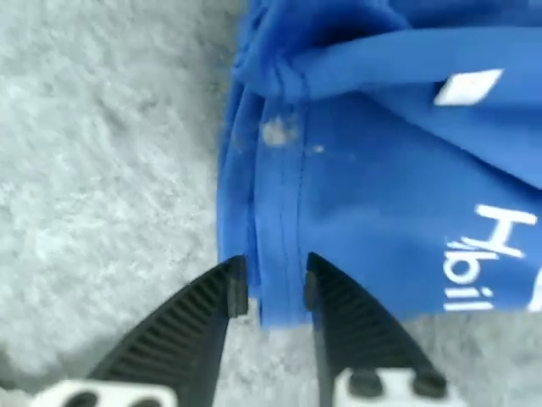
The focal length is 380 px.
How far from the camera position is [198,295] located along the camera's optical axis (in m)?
0.106

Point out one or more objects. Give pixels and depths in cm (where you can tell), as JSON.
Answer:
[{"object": "grey carpet-like table cover", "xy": [94, 170], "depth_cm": 14.1}, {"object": "blue shirt", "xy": [381, 170]}]

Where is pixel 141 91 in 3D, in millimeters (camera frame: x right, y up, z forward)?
(-44, 38, 130)

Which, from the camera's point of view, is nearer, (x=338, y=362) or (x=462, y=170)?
(x=338, y=362)

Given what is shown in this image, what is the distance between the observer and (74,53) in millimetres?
125

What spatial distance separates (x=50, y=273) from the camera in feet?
0.522

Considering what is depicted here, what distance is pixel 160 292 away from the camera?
16.4 centimetres

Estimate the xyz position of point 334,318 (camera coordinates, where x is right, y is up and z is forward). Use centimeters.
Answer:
(1.6, -2.9, 9.7)

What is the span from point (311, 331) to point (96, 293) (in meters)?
0.096

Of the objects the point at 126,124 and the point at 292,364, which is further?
the point at 292,364

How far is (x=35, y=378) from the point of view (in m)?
0.182

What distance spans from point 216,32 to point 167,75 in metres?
0.021

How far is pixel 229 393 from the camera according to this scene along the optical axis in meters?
0.190

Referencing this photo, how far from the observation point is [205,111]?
0.133 metres

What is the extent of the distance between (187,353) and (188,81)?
0.086 meters

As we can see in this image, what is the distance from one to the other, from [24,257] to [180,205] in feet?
0.226

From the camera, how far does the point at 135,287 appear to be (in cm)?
16.3

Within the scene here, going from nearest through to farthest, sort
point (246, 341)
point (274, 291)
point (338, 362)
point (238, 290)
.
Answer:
point (338, 362) < point (238, 290) < point (274, 291) < point (246, 341)
